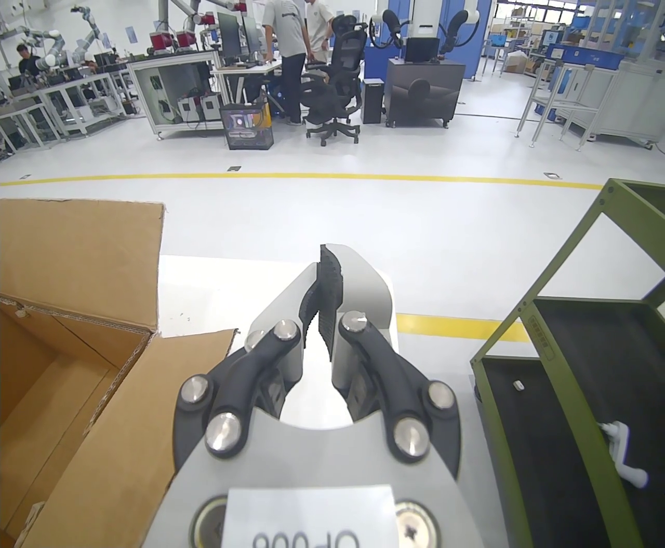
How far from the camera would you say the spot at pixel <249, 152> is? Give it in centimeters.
About 267.1 cm
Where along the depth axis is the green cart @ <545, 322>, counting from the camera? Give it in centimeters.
About 55.3 cm
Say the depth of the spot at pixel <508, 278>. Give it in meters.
About 1.262 m
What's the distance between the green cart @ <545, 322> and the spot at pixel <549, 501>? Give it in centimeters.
About 46.6 cm
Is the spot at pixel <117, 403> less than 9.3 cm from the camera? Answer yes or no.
No
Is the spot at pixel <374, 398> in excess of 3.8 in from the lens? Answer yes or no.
No
